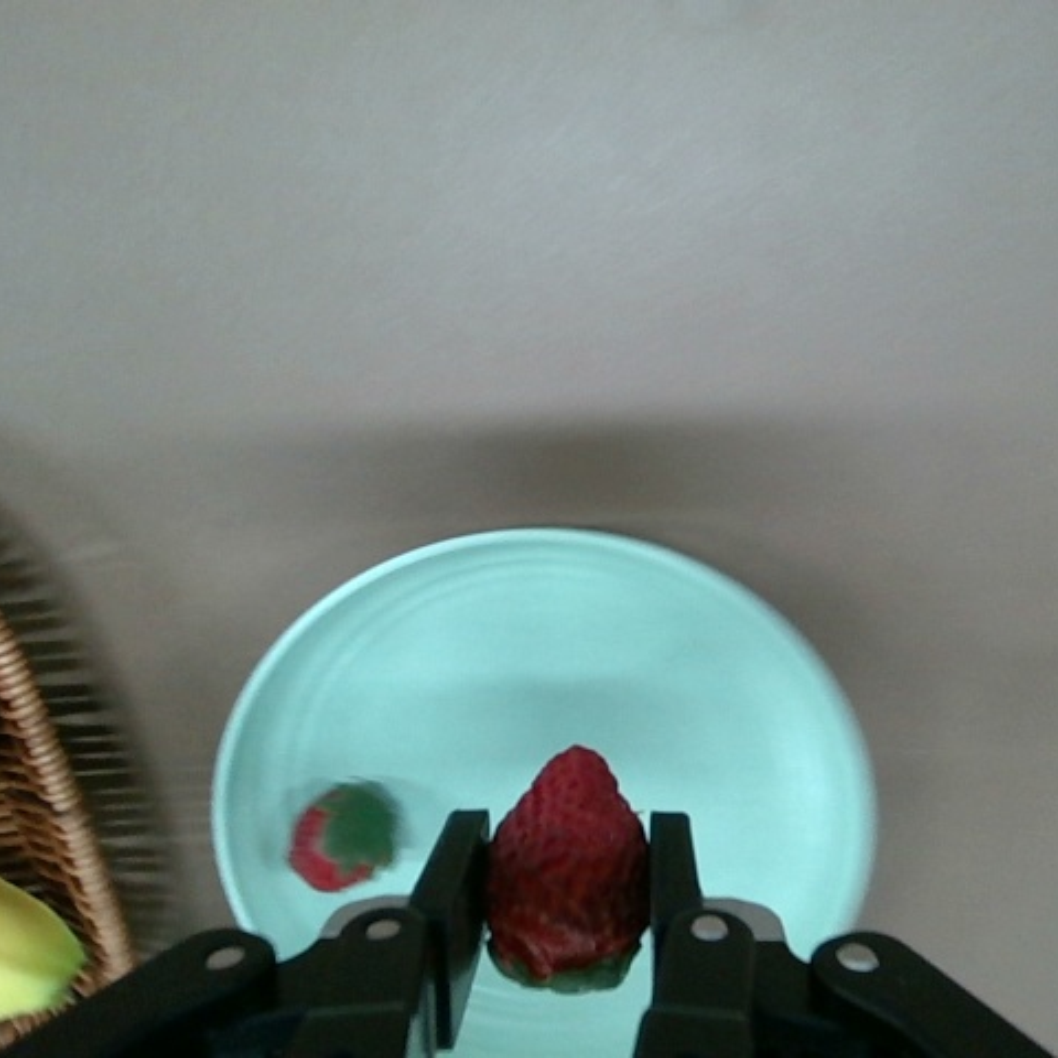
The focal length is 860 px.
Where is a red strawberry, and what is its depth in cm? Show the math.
Location: (563, 865)
Edges: (567, 750), (567, 992)
Size in pixels = 992 - 750 = 242 px
Real size ≈ 4.1 cm
Depth = focal length × real size / size in pixels = 860 × 4.1 / 242 = 14.6 cm
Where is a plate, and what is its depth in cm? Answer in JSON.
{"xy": [633, 640], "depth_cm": 26.5}
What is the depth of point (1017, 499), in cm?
25.9
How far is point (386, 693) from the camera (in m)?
0.27
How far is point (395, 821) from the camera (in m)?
0.28
